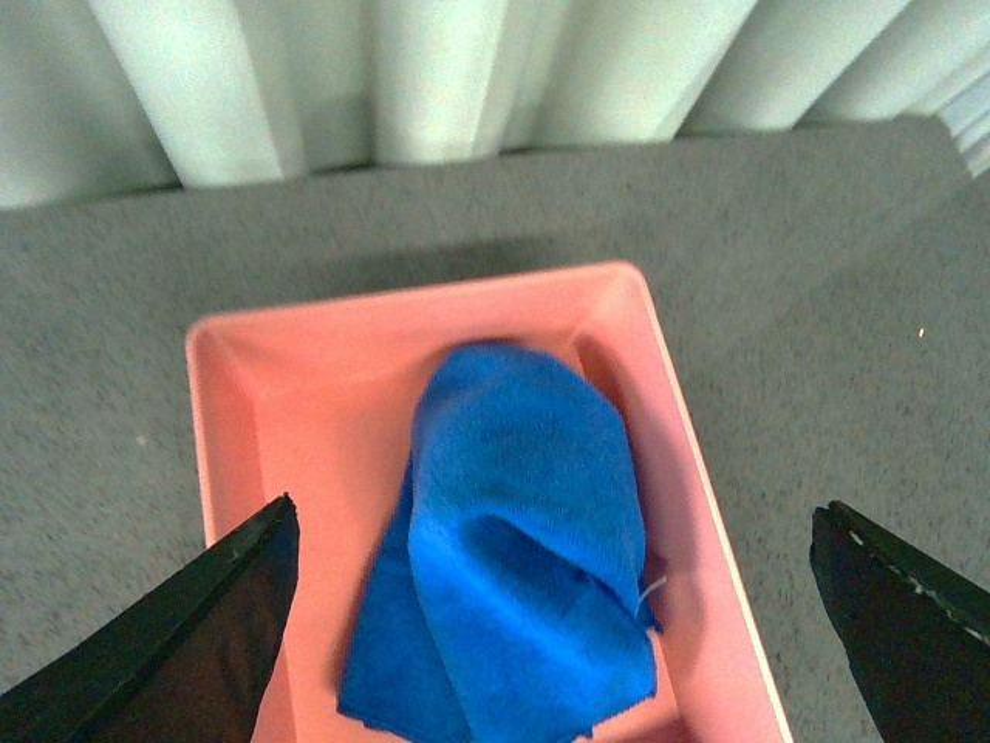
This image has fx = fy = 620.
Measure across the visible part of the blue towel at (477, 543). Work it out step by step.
Physical span ≈ 15.1 cm
Opposite edges: (382, 543), (645, 543)
Apparent span = 645 - 382 = 263 px
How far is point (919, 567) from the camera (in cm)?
8.1
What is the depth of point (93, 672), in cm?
6.4
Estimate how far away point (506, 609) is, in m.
0.287
